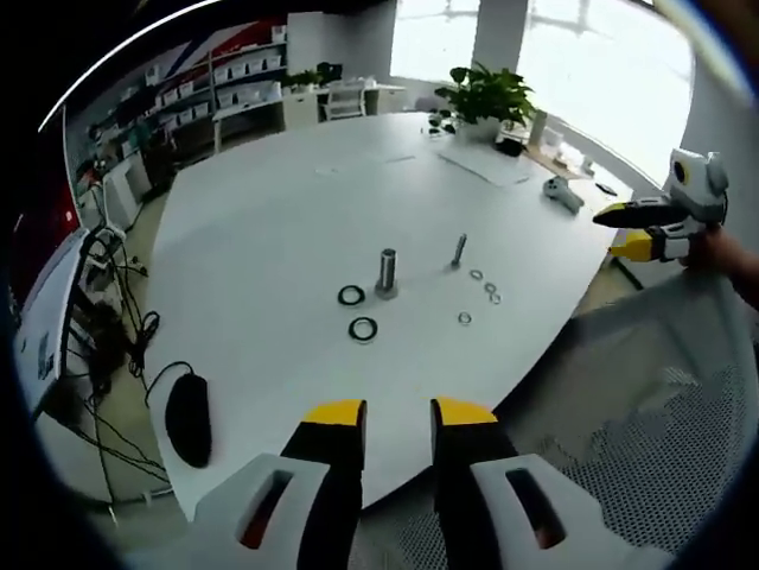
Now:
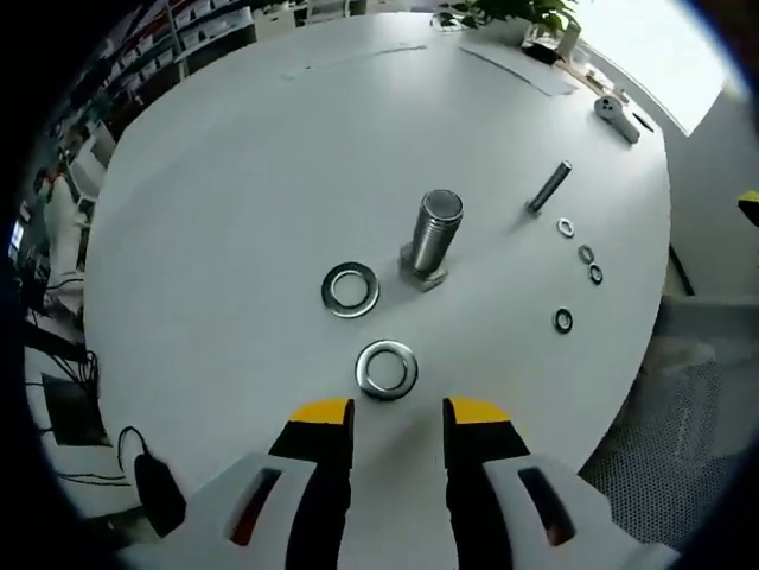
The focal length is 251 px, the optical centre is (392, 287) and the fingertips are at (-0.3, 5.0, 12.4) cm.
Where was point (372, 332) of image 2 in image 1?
[357, 313]
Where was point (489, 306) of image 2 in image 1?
[418, 308]
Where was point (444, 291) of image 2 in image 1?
[396, 300]
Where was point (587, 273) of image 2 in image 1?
[489, 298]
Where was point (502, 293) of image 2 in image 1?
[427, 303]
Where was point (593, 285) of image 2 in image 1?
[493, 304]
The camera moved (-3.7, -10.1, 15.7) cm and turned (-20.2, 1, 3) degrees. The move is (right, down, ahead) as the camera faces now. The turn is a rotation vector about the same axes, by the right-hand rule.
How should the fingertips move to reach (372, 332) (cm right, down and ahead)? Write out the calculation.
Same point in image 1: (357, 313)
Lens distortion: small
With the camera's turn undone = (357, 313) rotated by (20.2, -1, -3) degrees = (351, 225)
Parallax in y = 225 - 332 = -107 px
Pixels from centre = 225 - 287 = -62 px
Depth = (focal length * move down - pixels from centre * move ahead) / parallax = (251 * (-10.1) - (-62) * 15.7) / (-107) = (-2535.1 - (-973.4)) / (-107) = -1561.7 / (-107) = 14.6 cm
Right of the camera = (x - centre x) * depth / focal length = (372 - 392) * 14.6 / 251 = -1.2 cm
Down from the camera = (y - centre y) * depth / focal length = (332 - 287) * 14.6 / 251 = 2.6 cm
From the fingertips = (right, down, depth) - fingertips = (-1.2, 2.6, 14.6) - (-0.3, 5.0, 12.4) = (-0.9, -2.4, 2.2) cm
Would the fingertips close on that exact spot? no
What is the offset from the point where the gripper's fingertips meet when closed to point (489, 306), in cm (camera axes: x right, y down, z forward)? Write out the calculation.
Same point in image 1: (418, 308)
Lens distortion: small
With the camera's turn undone = (418, 308) rotated by (20.2, -1, -3) degrees = (413, 217)
Parallax in y = 217 - 306 = -89 px
Pixels from centre = 217 - 287 = -70 px
Depth = (focal length * move down - pixels from centre * move ahead) / parallax = (251 * (-10.1) - (-70) * 15.7) / (-89) = (-2535.1 - (-1099)) / (-89) = -1436.1 / (-89) = 16.1 cm
Right of the camera: about 6.6 cm
Down from the camera: about 1.3 cm
From the fingertips = (right, down, depth) - fingertips = (6.6, 1.3, 16.1) - (-0.3, 5.0, 12.4) = (6.9, -3.7, 3.7) cm
Would the fingertips close on that exact spot? no
